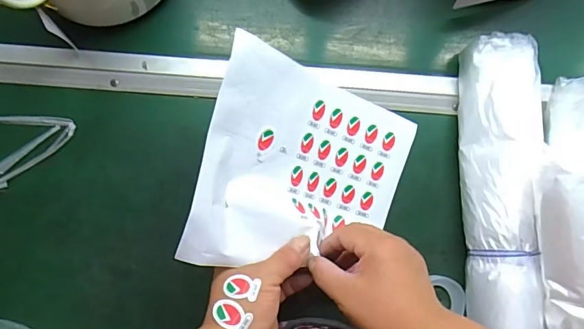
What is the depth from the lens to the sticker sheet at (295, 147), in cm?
40.1
